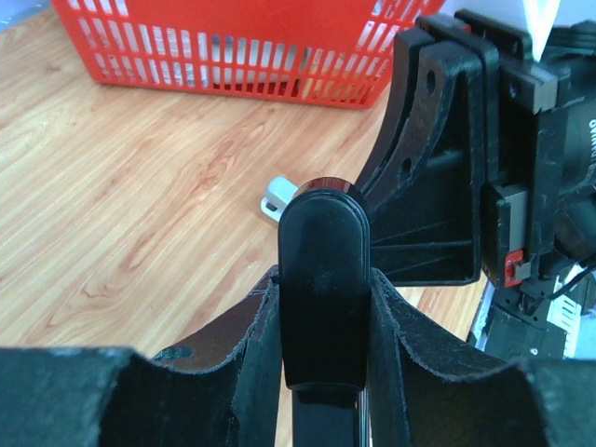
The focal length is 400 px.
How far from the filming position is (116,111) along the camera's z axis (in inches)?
20.62

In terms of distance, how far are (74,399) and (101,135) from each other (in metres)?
0.53

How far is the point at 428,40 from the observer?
14.3 centimetres

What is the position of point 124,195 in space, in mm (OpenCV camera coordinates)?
(-195, -32, 471)

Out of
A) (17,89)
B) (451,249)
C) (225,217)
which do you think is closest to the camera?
(451,249)

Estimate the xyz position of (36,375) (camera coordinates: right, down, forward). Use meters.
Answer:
(-0.021, 0.012, 0.033)

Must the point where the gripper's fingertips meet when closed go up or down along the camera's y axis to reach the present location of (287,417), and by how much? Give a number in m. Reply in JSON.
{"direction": "down", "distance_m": 0.169}

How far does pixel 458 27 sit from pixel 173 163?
0.42 meters

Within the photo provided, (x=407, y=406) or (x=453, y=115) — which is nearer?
(x=407, y=406)

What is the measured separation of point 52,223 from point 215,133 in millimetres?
212

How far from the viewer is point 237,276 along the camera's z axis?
1.471 feet

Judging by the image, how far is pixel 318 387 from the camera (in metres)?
0.13

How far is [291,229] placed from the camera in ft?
0.38

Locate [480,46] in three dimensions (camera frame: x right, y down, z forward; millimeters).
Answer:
(57, -55, 121)

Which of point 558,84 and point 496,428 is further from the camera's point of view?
point 558,84

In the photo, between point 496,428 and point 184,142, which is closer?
point 496,428

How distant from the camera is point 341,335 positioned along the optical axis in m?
0.12

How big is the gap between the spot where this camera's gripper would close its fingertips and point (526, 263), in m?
0.08

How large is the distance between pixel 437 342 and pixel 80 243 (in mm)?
437

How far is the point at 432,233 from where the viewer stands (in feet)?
0.56

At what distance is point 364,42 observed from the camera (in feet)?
1.56

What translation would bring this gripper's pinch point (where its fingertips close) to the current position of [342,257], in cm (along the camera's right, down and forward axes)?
(0.2, -0.9, -3.4)

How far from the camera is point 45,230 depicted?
1.430 feet

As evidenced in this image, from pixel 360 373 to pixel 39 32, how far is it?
2.114ft

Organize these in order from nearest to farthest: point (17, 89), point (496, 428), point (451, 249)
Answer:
point (496, 428) < point (451, 249) < point (17, 89)

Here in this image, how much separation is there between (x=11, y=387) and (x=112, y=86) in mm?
584

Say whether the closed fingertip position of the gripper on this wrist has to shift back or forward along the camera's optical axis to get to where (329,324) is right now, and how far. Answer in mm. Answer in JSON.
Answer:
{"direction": "back", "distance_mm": 29}
